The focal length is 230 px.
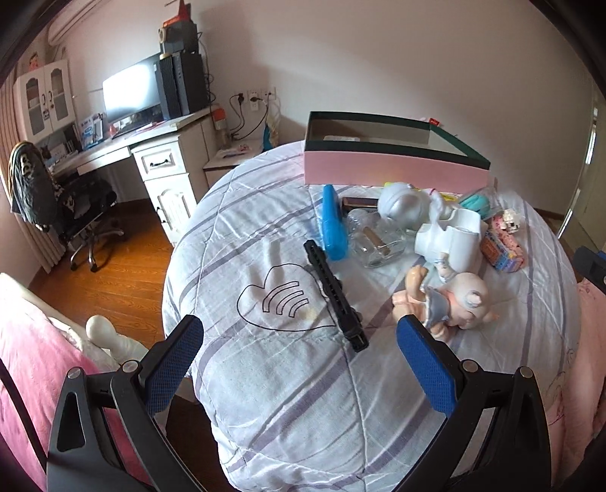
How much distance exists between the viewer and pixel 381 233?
7.51 inches

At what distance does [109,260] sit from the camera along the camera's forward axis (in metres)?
1.228

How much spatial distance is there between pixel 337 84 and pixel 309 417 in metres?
1.456

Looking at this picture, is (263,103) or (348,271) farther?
(263,103)

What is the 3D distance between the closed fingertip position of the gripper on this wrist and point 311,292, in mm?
32

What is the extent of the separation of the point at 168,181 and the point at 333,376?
3.778ft

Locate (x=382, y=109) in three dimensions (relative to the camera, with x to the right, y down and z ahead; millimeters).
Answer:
(512, -852, 1163)

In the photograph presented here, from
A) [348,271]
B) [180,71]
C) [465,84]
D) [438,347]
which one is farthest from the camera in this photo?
[465,84]

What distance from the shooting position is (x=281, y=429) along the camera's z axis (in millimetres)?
99

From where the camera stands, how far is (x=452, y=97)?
3.349 ft

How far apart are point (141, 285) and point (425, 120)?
1.966 metres

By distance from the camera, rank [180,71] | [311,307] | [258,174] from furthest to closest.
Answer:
[180,71], [258,174], [311,307]

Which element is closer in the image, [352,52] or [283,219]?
[283,219]

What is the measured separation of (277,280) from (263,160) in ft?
0.814

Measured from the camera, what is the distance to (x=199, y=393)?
0.405ft

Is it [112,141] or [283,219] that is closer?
[283,219]

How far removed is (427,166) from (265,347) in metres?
0.277

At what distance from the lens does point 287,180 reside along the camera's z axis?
29.4 centimetres

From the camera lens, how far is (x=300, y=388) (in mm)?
112

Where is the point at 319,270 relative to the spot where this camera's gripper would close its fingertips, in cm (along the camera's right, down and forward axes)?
(1.5, -2.0, 3.3)

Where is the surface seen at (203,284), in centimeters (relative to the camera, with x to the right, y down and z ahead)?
(-7.4, 2.7, 17.1)

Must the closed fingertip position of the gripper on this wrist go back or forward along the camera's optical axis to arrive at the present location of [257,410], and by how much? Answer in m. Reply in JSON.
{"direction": "back", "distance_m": 0.024}

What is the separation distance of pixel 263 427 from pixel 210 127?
136.2 centimetres

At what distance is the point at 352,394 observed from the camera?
107 millimetres

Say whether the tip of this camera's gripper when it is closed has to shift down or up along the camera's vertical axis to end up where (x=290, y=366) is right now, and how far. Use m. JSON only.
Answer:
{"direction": "down", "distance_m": 0.032}

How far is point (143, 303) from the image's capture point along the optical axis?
98.6 centimetres

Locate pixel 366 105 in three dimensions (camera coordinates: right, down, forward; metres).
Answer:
(0.408, -0.864, 1.159)
